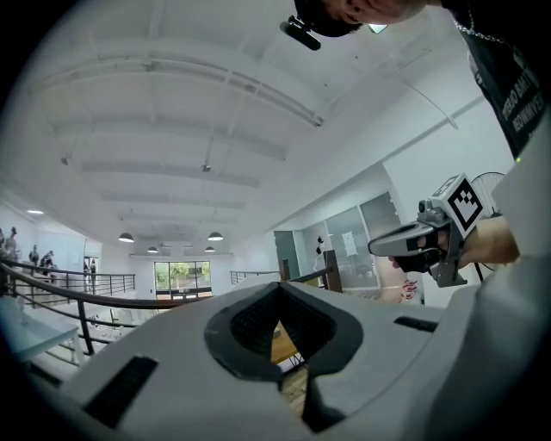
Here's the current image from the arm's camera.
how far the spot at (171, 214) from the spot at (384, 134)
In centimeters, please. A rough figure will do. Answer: It comes to 724 cm.
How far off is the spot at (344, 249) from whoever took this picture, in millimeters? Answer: That's 3962 mm.
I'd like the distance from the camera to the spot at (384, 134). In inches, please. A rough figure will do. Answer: Its depth is about 50 in.
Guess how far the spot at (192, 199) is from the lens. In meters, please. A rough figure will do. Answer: That's 4.54 m.
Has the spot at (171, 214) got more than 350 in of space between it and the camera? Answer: No
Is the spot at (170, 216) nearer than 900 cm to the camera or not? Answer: Yes
